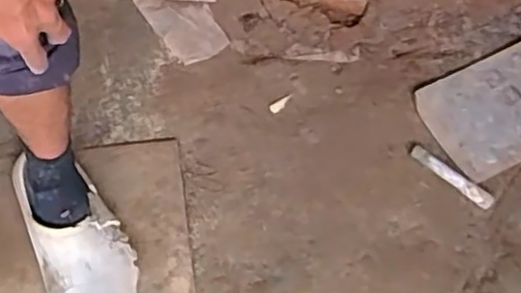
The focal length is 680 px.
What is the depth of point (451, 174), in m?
1.035
